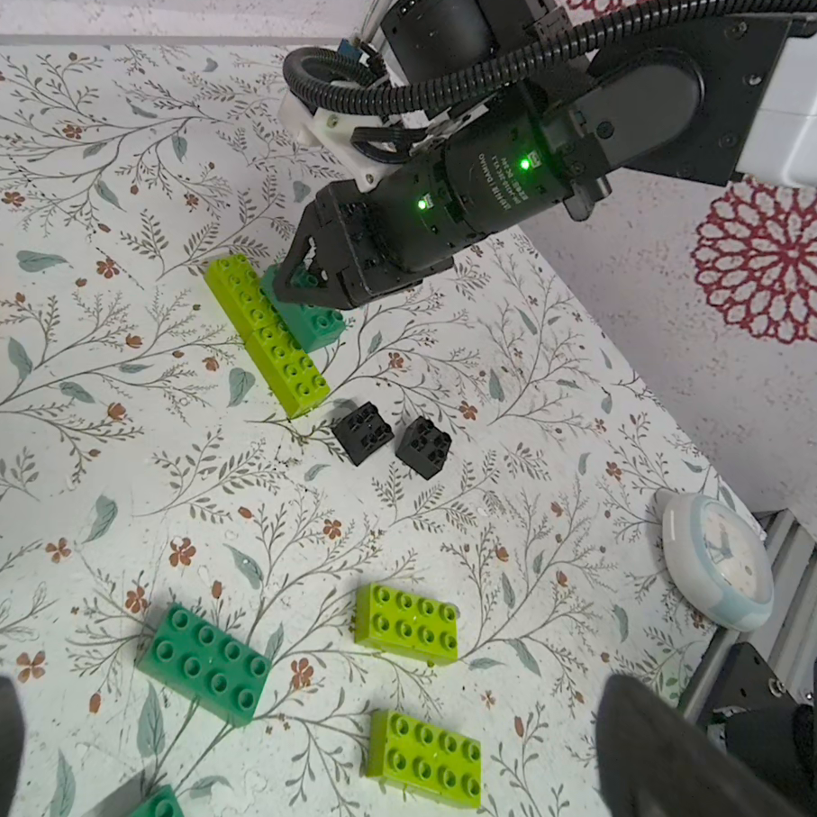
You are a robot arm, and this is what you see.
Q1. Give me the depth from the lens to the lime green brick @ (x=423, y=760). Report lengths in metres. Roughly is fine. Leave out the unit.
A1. 0.33

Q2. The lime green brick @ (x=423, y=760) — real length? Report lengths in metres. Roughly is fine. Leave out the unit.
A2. 0.07

